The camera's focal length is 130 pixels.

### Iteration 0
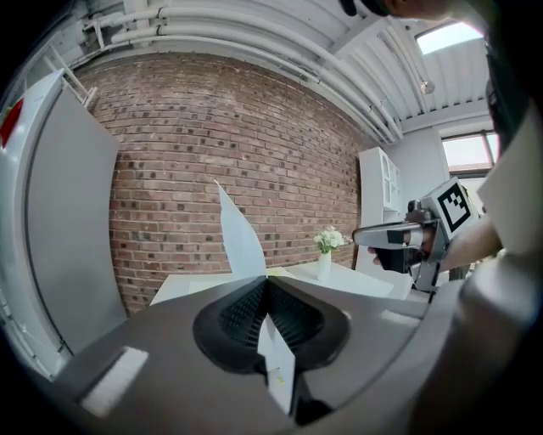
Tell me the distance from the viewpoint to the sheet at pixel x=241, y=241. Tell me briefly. Somewhere near 13.1cm.
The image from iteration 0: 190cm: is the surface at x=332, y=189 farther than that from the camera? no

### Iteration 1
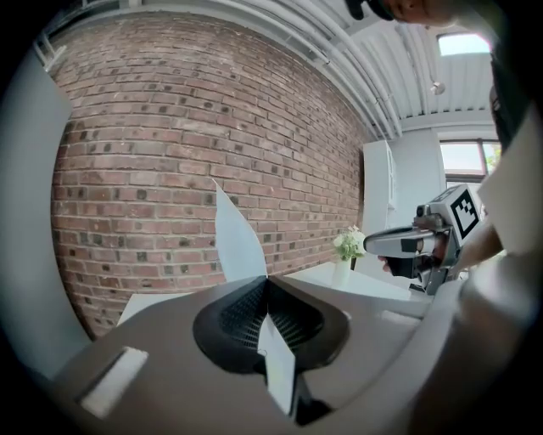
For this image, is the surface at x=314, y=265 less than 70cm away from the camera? no
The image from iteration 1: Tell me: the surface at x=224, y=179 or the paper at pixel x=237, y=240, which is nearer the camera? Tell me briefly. The paper at pixel x=237, y=240 is in front.
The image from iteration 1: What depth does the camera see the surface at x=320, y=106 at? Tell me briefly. 81.1cm.
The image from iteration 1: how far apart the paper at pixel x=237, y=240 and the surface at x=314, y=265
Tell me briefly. Straight line: 91.7cm.
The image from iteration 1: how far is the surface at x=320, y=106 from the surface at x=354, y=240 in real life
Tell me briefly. It comes to 105.4cm.
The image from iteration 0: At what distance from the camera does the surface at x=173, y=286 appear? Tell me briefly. The camera is 51.0cm from the surface at x=173, y=286.
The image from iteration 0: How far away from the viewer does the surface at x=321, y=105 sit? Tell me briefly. It's 110.7cm away.
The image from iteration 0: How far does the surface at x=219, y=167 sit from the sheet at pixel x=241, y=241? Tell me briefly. They're about 73.3cm apart.
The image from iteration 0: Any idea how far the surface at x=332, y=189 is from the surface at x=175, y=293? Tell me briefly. Approximately 138.9cm.
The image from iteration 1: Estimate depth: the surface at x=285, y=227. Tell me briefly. About 70.6cm from the camera.
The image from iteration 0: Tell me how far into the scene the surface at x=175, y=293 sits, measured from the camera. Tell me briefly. 45.9cm or so.
